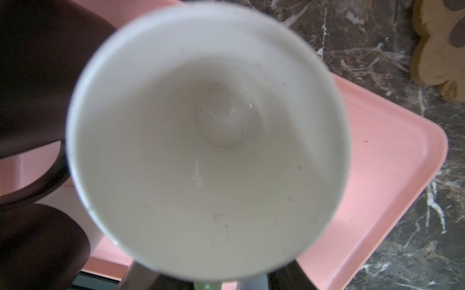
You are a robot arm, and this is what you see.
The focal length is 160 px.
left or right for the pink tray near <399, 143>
right

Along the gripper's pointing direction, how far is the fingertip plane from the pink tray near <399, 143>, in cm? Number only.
7.8

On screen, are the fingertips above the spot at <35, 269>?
yes

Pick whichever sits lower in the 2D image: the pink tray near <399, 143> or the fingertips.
the fingertips

